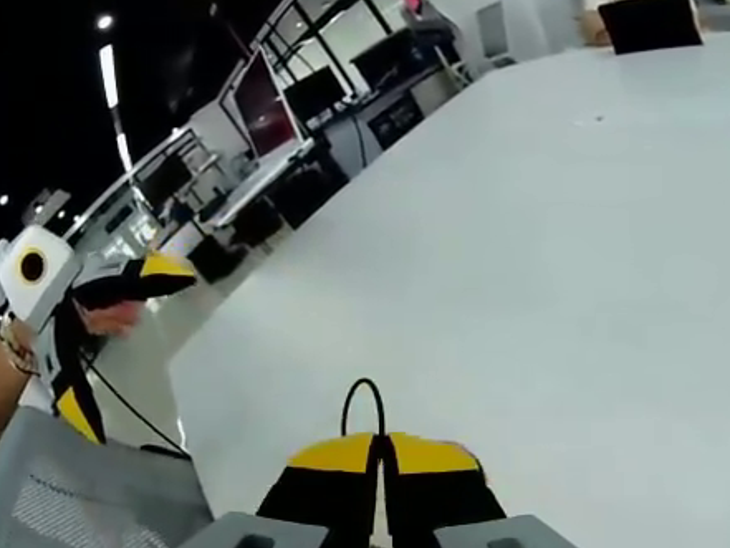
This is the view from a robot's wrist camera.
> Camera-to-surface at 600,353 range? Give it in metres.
0.159 meters
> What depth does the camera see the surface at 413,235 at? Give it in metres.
0.379 meters
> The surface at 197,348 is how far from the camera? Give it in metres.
0.489 meters
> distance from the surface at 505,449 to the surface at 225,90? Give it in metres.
6.048 meters
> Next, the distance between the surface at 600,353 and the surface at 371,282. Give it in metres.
0.234 meters
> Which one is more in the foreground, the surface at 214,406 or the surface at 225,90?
the surface at 214,406
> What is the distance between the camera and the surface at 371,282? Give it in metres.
0.354 meters
